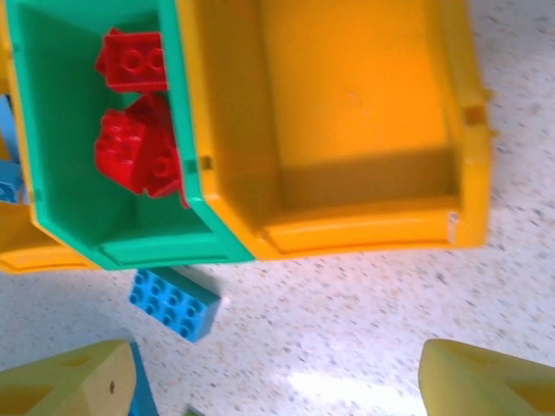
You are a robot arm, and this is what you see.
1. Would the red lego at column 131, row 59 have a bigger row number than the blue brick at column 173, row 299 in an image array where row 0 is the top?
no
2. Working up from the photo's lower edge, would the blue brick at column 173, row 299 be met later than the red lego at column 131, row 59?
no
